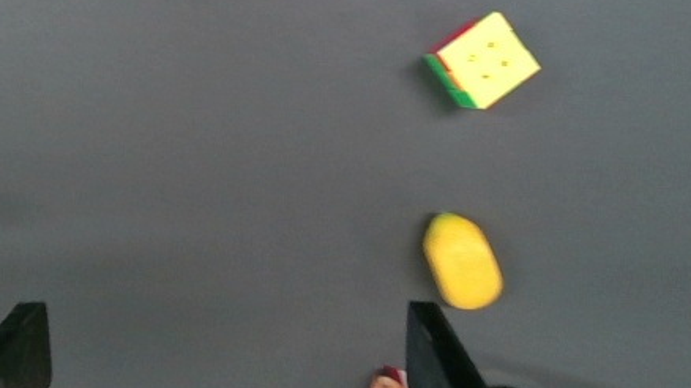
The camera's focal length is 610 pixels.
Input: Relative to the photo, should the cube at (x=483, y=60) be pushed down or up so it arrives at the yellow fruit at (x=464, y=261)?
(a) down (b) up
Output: a
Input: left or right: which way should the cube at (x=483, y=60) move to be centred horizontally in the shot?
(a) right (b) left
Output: b
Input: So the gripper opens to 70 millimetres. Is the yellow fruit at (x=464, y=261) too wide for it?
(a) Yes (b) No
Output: b
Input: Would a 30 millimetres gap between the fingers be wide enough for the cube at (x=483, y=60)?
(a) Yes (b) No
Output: b
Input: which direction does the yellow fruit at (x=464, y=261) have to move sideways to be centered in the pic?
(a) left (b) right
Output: a
